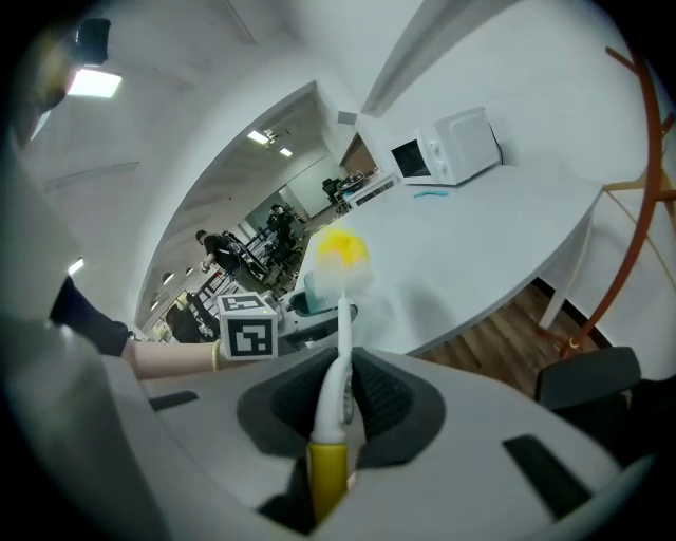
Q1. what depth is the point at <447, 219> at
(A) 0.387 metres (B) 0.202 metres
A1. A

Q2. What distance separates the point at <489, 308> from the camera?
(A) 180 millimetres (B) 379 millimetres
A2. A

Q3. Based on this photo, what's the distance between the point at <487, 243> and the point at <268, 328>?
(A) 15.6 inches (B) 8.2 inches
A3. A

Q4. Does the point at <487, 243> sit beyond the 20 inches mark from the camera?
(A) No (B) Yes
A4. A

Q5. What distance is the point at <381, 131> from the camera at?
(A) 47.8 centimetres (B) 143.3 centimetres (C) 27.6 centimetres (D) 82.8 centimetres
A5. B

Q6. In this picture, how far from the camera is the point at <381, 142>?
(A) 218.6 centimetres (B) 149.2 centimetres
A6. B

